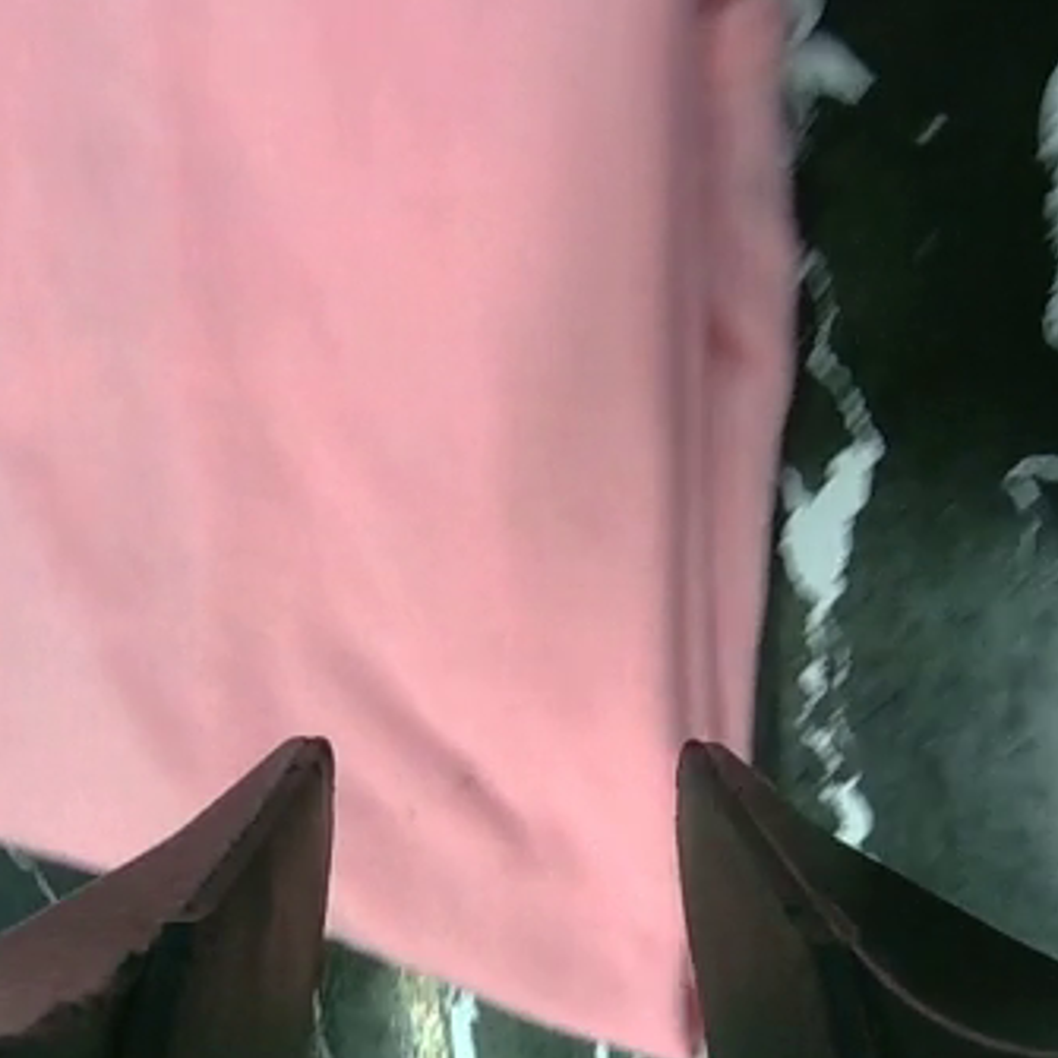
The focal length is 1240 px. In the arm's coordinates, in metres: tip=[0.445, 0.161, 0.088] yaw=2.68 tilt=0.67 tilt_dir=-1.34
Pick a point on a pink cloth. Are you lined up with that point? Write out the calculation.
Pink cloth: at (244, 251)
Where the gripper would land if lowered straight down: (661, 619)
Gap right in the picture ≈ -0.077 m
Gap up in the picture ≈ 0.053 m
Picture right, in the arm's axes = (cos(yaw), sin(yaw)) = (cos(2.68), sin(2.68)) = (-0.895, 0.445)
Picture up, in the arm's axes = (-sin(yaw), cos(yaw)) = (-0.445, -0.895)
Move = gap right × picture right + gap up × picture up = -0.077 × (-0.895, 0.445) + 0.053 × (-0.445, -0.895) = (0.045, -0.082) m
Target = tip + move = (0.445, 0.161) + (0.045, -0.082) = (0.490, 0.079) m
Length of the move = √(0.045² + (-0.082)²) = 0.094 m
Lined up (within 0.02 m)? 0.094 ≥ 0.02, so no
